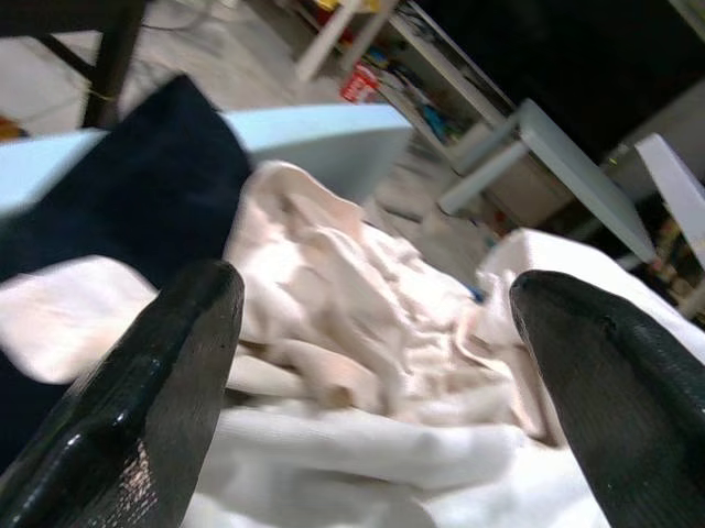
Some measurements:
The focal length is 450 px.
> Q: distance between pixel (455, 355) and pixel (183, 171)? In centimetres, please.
Approximately 13.0 centimetres.
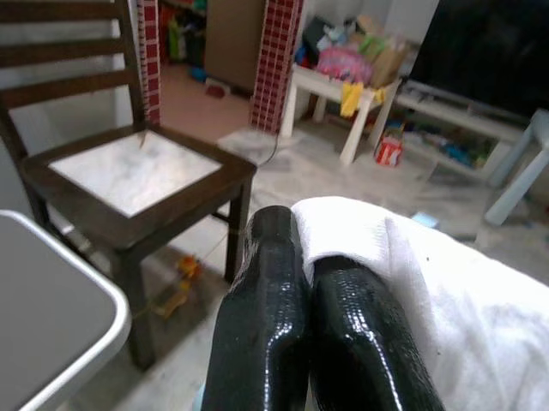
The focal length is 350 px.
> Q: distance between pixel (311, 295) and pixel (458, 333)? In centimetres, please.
Approximately 4.8 centimetres.
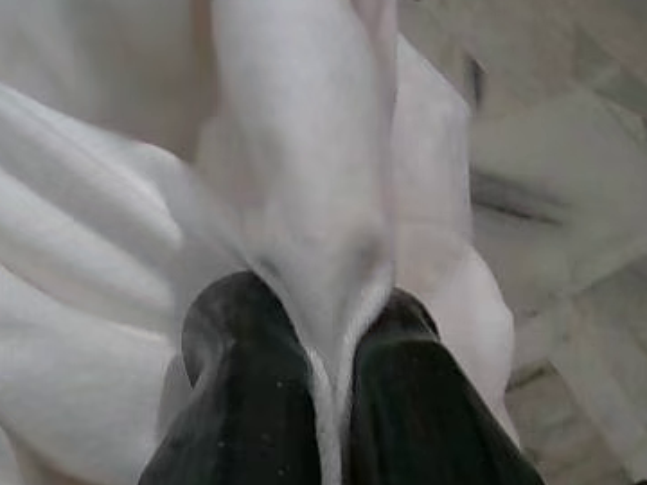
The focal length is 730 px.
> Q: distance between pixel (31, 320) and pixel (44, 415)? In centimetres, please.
Approximately 1.3 centimetres.
